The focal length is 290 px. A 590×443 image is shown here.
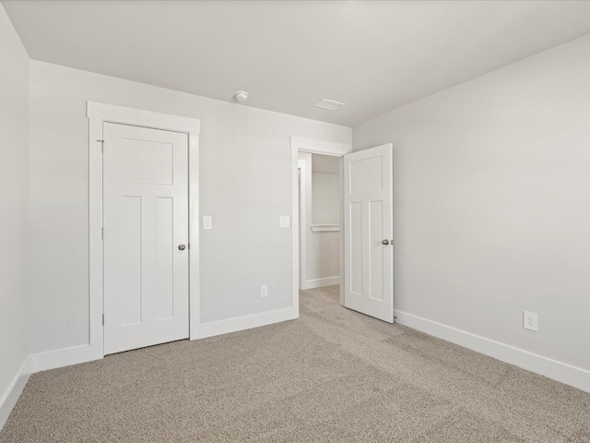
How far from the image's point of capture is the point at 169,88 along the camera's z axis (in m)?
2.77

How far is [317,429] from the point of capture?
1.59 meters

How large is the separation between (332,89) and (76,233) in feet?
8.37

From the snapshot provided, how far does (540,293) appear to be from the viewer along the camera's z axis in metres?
2.21

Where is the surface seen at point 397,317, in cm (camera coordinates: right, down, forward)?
(116, 108, 332)

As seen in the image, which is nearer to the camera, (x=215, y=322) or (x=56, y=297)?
(x=56, y=297)

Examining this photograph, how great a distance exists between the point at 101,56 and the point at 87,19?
442 mm

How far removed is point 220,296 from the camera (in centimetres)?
302

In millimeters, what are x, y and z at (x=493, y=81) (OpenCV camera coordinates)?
(1665, -1170, 2469)

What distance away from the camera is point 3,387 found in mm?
1684

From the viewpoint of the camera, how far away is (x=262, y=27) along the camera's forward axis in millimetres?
1908

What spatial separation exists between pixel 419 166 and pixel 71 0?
303cm

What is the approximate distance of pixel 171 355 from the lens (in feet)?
8.21

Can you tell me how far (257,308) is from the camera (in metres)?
3.25

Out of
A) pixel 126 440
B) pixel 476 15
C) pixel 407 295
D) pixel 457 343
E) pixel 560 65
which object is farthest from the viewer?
pixel 407 295

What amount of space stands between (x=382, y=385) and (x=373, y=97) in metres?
2.59

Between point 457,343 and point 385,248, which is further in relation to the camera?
point 385,248

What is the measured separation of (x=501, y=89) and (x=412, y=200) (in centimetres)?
122

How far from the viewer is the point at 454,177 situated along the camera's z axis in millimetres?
2779

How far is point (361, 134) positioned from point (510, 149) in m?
1.78

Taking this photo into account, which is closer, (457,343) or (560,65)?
(560,65)

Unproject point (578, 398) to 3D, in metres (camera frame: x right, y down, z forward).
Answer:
(1.82, 1.13, 1.89)

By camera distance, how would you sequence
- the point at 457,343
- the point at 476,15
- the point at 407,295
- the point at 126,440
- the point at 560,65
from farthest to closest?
the point at 407,295, the point at 457,343, the point at 560,65, the point at 476,15, the point at 126,440
